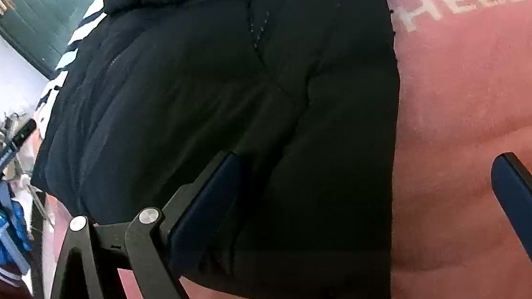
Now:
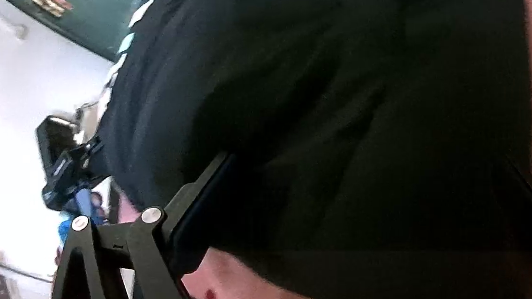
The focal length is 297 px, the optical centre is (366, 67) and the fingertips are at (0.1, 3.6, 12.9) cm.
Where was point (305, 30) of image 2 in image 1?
[236, 85]
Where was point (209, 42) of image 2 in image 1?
[161, 83]
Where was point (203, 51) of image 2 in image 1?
[156, 90]
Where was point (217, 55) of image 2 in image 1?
[169, 97]
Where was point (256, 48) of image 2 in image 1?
[199, 94]
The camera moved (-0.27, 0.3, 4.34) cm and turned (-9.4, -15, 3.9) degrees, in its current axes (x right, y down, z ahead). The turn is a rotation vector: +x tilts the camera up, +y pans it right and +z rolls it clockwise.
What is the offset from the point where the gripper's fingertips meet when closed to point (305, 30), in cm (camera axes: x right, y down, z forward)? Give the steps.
Same point in image 1: (236, 85)
Lens distortion: too large to triangulate
Depth by eye ≈ 11.1 cm
Right of the camera = (x - centre x) * depth / focal length = (305 - 366) * 11.1 / 297 = -2.3 cm
Down from the camera = (y - centre y) * depth / focal length = (30 - 67) * 11.1 / 297 = -1.4 cm
Offset = (right, down, depth) - fingertips = (-2.3, -1.4, 11.1) - (0.1, 3.6, 12.9) = (-2.4, -5.0, -1.8) cm
Would the fingertips close on that exact spot? no
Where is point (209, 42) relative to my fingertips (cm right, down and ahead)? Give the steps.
Same point in image 1: (161, 83)
Lens distortion: too large to triangulate
Depth by eye ≈ 13.8 cm
Right of the camera ≈ -8.2 cm
Down from the camera ≈ -1.3 cm
Offset = (right, down, depth) - fingertips = (-8.2, -1.3, 13.8) - (0.1, 3.6, 12.9) = (-8.3, -4.9, 0.9) cm
Would the fingertips close on that exact spot? no
